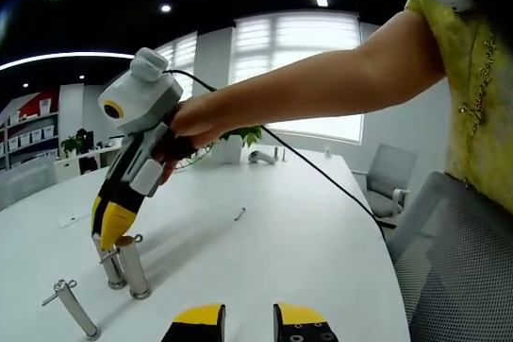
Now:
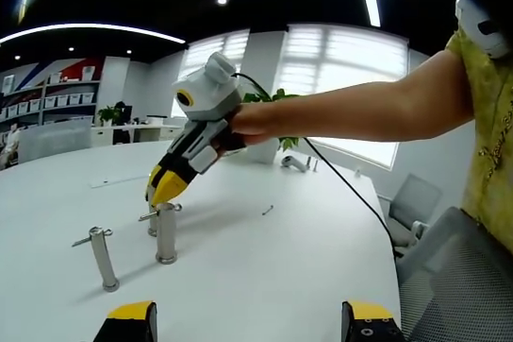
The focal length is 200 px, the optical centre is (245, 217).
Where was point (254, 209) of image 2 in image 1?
[227, 216]
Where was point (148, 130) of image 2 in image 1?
[113, 153]
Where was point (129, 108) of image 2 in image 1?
[90, 133]
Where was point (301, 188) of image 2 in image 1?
[272, 182]
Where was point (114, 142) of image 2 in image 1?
[82, 171]
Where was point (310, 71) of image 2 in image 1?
[263, 62]
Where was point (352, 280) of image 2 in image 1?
[343, 271]
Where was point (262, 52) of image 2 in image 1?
[212, 52]
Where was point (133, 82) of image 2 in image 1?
[90, 107]
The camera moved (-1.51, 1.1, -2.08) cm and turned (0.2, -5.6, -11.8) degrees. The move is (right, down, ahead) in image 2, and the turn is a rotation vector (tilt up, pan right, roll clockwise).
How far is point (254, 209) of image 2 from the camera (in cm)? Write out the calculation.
In image 1: (227, 216)
Lens distortion: small
With the camera's turn undone = (227, 216) rotated by (-0.2, 5.6, 11.8) degrees = (247, 215)
Parallax in x = 247 - 254 = -7 px, too small to triangulate
Depth by eye ≈ 38.0 cm
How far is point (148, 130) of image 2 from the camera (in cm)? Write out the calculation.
In image 1: (113, 153)
Lens distortion: too large to triangulate
Depth by eye ≈ 291.5 cm
